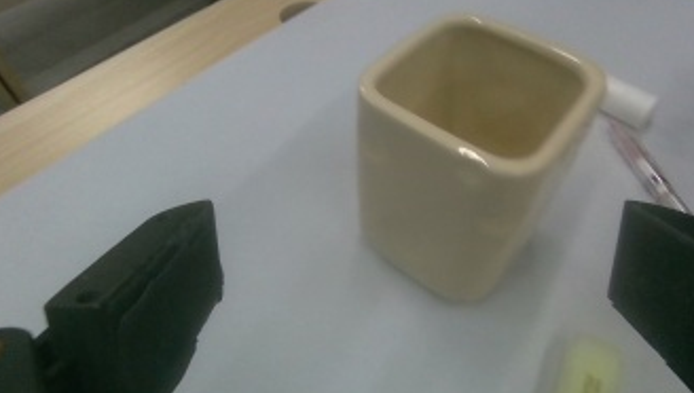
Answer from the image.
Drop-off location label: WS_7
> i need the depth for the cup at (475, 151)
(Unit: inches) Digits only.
5.9
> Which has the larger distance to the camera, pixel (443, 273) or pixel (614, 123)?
pixel (614, 123)
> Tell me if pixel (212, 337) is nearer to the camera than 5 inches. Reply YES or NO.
NO.
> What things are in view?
Beige square cup, pen, white cylinder, pale yellow-green object, gripper jaws
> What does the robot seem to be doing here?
Probably reaching for an object on the table
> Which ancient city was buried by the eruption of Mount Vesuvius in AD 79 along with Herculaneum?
Pompeii was buried along with Herculaneum.
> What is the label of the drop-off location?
WS_7
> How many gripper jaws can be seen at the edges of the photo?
Two gripper jaws can be seen.
